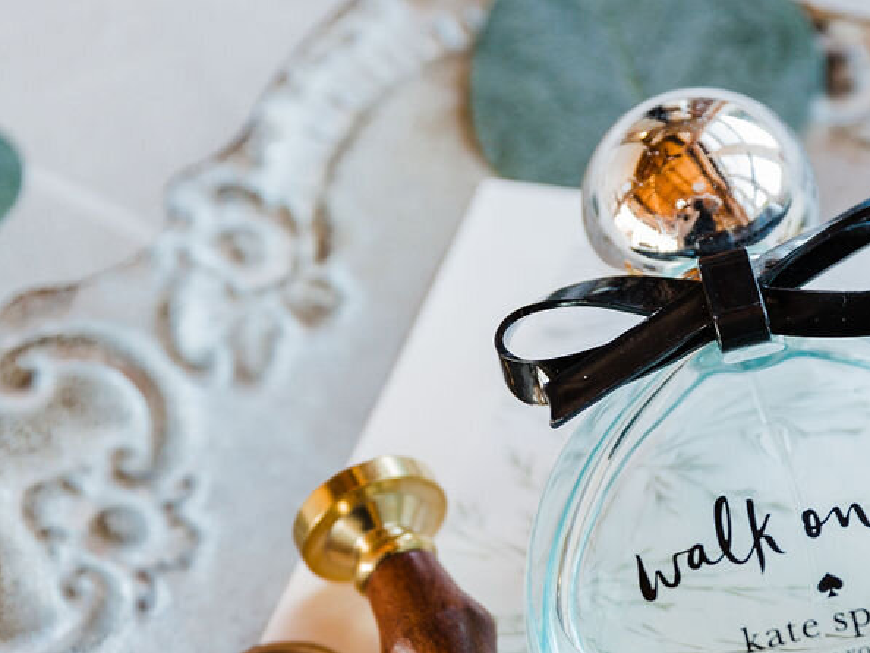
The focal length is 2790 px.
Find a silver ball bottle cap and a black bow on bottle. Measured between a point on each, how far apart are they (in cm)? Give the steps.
Silver ball bottle cap: pixel (694, 183), depth: about 42.8 cm
Black bow on bottle: pixel (737, 306), depth: about 43.2 cm
Difference across the image: about 2.0 cm
Depth difference = 43.2 - 42.8 = 0.4 cm
Distance = sqrt(difference across the image^2 + depth difference^2) = sqrt(2.0^2 + 0.4^2) = 2.0 cm
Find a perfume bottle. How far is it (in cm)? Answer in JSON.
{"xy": [796, 529], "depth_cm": 45.3}
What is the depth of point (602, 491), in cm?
46.0
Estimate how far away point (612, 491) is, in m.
0.46
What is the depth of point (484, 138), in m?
0.54
